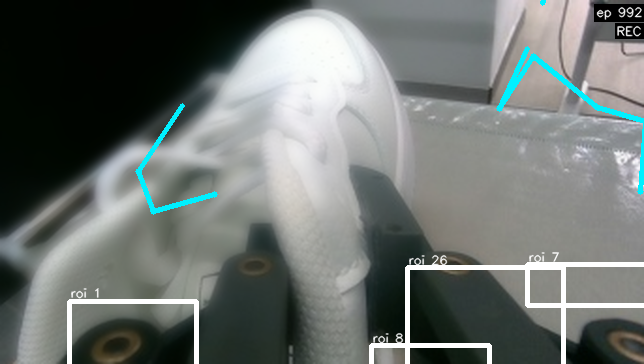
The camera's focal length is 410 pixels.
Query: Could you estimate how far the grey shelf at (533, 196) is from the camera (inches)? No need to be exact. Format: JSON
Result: {"answer_in": 10}
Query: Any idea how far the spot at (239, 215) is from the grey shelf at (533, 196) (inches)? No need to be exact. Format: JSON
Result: {"answer_in": 8}
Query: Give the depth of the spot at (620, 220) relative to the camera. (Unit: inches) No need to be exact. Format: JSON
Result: {"answer_in": 9}
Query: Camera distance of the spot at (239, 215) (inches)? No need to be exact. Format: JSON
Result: {"answer_in": 5}
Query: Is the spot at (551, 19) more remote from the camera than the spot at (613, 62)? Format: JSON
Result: {"answer": true}
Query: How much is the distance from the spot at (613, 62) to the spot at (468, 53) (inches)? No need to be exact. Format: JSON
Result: {"answer_in": 27}
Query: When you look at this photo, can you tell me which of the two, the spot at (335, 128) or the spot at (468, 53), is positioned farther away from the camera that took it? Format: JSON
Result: {"answer": "spot at (468, 53)"}
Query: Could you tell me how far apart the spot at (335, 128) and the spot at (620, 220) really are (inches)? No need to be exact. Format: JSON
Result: {"answer_in": 8}
